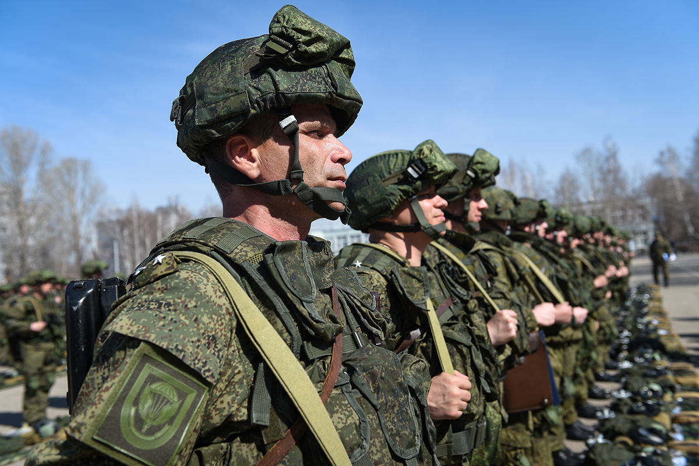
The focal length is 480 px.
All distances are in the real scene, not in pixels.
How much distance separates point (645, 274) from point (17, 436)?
119ft

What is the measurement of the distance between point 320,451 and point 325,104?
1233 millimetres

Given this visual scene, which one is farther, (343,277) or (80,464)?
(343,277)

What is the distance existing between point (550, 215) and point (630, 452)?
4468mm

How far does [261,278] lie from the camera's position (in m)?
1.52

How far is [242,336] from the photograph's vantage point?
143 centimetres

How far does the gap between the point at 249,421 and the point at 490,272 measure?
3970mm

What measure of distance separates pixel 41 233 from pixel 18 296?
39.0 meters

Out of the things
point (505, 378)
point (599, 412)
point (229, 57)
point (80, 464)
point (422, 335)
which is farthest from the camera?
point (599, 412)

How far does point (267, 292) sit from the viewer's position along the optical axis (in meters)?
1.49

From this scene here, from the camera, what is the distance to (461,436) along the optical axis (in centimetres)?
299

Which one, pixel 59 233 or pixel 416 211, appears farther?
pixel 59 233

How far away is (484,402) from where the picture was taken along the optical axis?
334 cm

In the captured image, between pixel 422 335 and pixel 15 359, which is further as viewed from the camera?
pixel 15 359

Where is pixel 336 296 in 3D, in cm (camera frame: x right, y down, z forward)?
(-5, 25, 186)

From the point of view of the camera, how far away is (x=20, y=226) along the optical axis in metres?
40.5

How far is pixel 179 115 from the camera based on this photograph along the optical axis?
1.86 m

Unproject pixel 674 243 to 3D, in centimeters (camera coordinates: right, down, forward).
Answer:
(3380, 106, 5006)

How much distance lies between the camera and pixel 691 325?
1433 centimetres

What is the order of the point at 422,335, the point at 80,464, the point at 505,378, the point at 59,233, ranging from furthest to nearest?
the point at 59,233 > the point at 505,378 > the point at 422,335 > the point at 80,464

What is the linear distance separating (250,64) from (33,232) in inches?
1888

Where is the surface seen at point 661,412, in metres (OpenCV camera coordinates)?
(4.35, 2.50, 6.73)

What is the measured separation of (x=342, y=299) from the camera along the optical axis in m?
1.99
